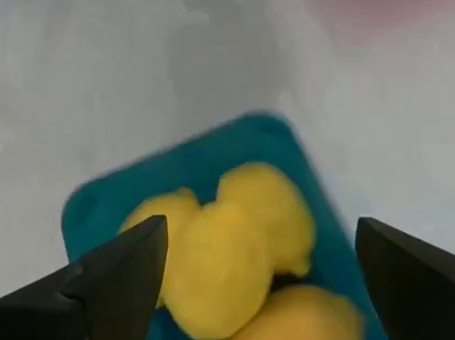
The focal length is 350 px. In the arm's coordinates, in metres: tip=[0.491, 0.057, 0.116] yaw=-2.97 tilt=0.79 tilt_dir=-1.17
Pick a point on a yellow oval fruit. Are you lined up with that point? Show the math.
Yellow oval fruit: at (255, 186)
Going straight down, the gripper lands at: (288, 264)
Gap right in the image: about -0.014 m
Gap up in the image: about 0.041 m
Image right, in the arm's axes = (cos(yaw), sin(yaw)) = (cos(-2.97), sin(-2.97)) = (-0.985, -0.171)
Image up, in the arm's axes = (-sin(yaw), cos(yaw)) = (0.171, -0.985)
Move = gap right * image right + gap up * image up = -0.014 * (-0.985, -0.171) + 0.041 * (0.171, -0.985) = (0.021, -0.038) m
Target = tip + move = (0.491, 0.057) + (0.021, -0.038) = (0.512, 0.019) m
Length of the move = sqrt(0.021^2 + (-0.038)^2) = 0.043 m
Lined up (within 0.02 m)? 0.043 >= 0.02, so no
